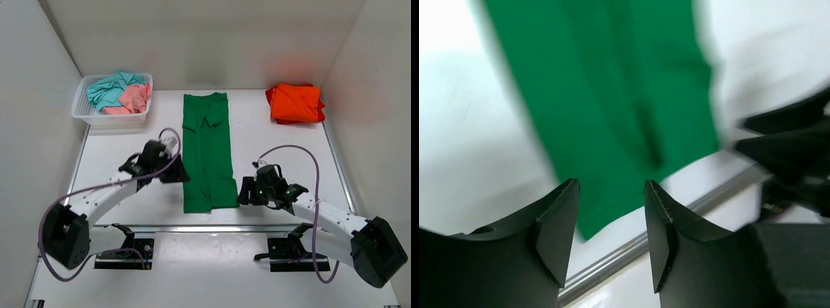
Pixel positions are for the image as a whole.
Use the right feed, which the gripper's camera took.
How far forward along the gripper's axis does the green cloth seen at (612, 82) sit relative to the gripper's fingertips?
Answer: 10.6 cm in the pointing direction.
